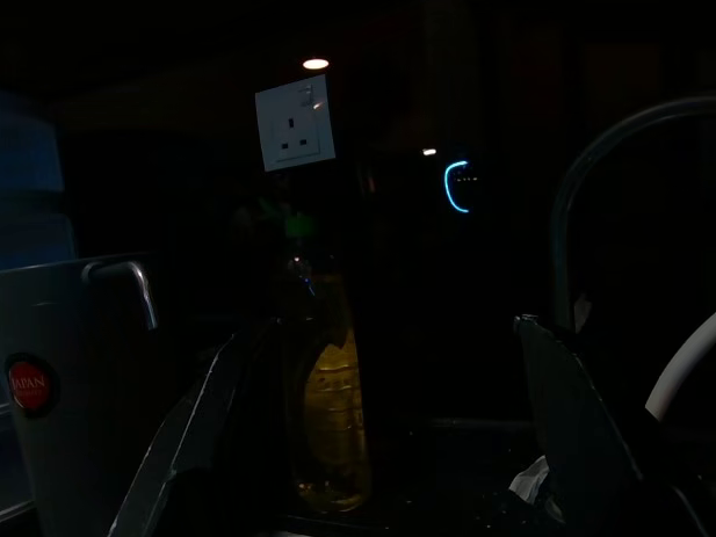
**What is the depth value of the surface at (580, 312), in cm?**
Roughly 38 centimetres.

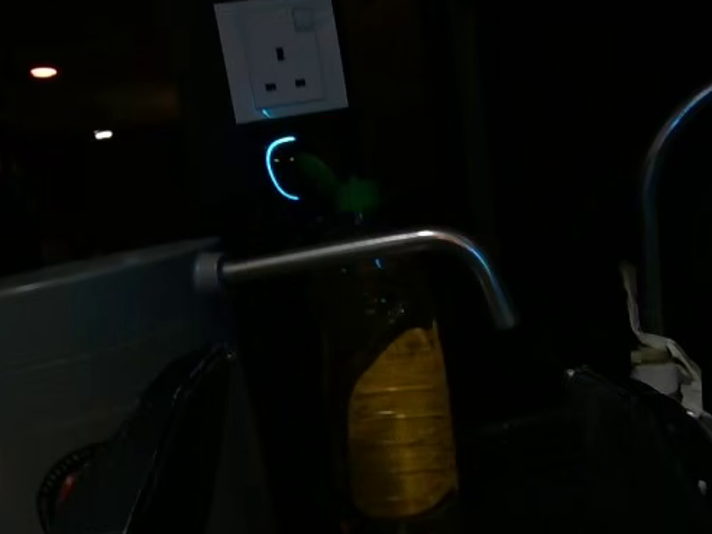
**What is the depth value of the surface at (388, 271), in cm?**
Roughly 39 centimetres.

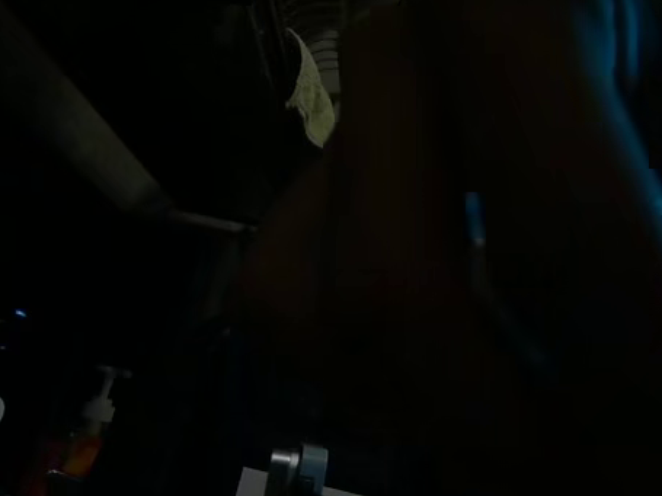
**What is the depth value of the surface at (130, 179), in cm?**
Roughly 69 centimetres.

